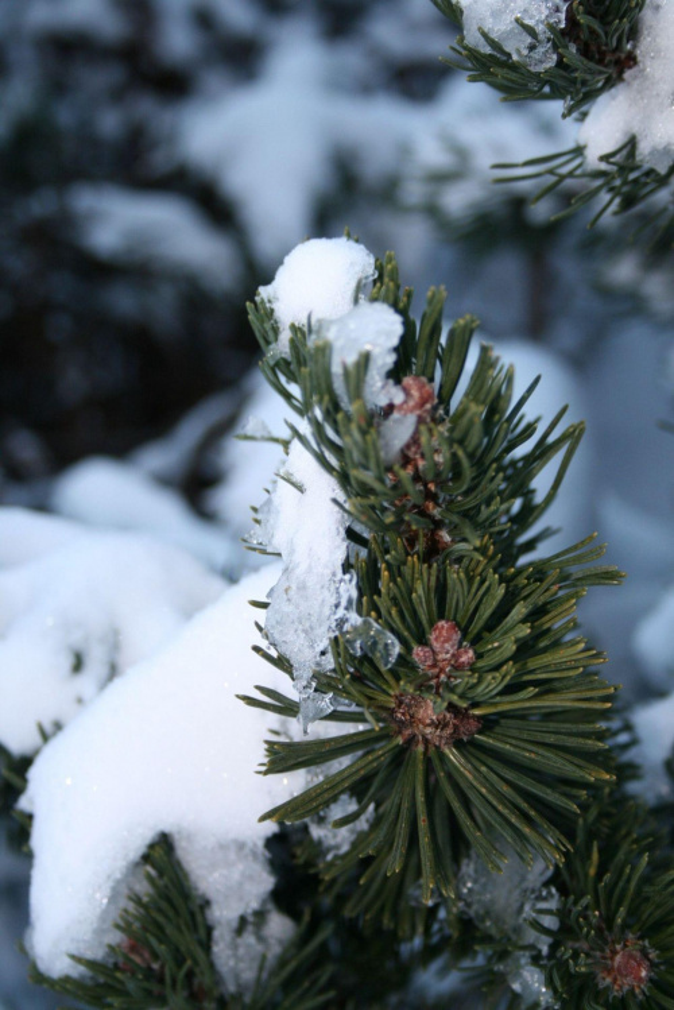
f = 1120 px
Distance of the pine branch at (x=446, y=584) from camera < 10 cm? No.
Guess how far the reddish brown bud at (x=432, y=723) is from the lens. 22 cm.
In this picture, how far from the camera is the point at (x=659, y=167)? 25 cm.
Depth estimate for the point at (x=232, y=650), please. 25 cm.
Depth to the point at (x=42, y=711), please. 28 cm.
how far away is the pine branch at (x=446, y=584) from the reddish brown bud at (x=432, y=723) 3 cm.
